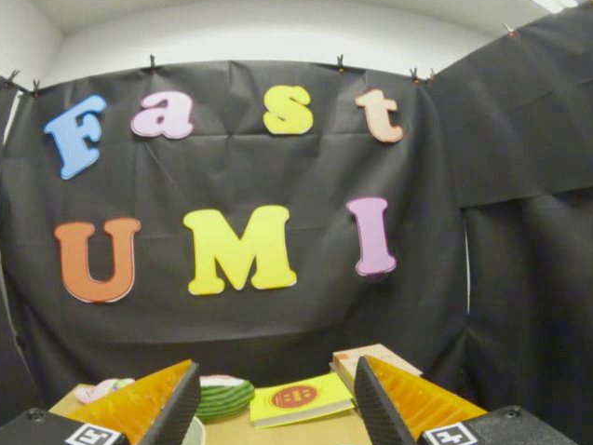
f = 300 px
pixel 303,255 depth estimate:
100.4 centimeters
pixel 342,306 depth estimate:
98.9 centimeters
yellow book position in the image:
299,399
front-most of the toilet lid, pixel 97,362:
Not in view
